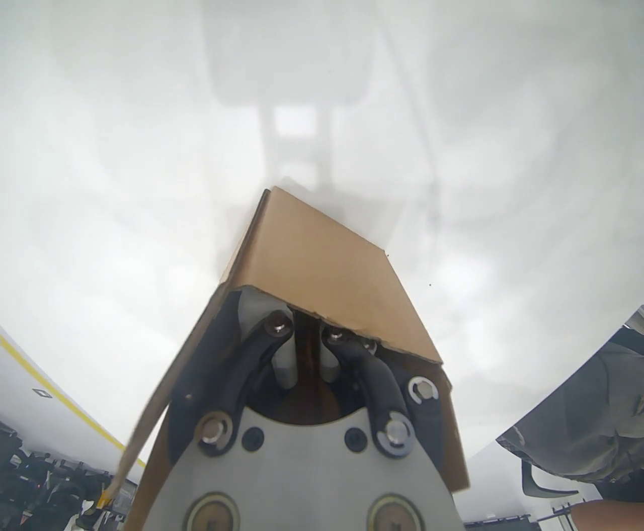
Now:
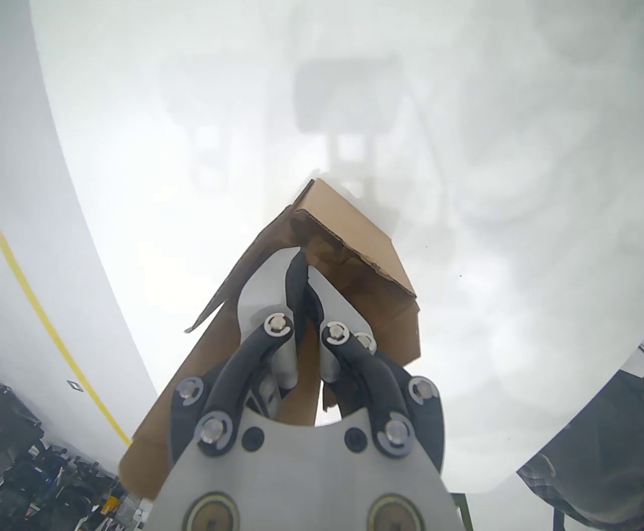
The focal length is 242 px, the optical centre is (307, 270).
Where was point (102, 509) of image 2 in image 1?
[98, 504]
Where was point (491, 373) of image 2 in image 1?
[468, 368]
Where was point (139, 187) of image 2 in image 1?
out of view
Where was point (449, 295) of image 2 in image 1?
[424, 299]
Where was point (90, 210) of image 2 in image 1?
out of view
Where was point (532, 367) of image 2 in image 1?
[510, 359]
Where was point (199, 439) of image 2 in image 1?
on the gripper
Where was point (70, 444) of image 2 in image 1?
[51, 449]
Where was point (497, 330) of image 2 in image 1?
[476, 328]
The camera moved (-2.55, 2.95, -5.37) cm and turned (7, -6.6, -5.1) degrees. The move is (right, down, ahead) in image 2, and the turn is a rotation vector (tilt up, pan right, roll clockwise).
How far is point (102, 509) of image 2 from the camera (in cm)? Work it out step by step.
In image 1: (98, 504)
Lens distortion: too large to triangulate
Depth ≈ 252.3 cm
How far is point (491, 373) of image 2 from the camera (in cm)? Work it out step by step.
In image 1: (468, 368)
Lens distortion: too large to triangulate
Depth ≈ 26.4 cm
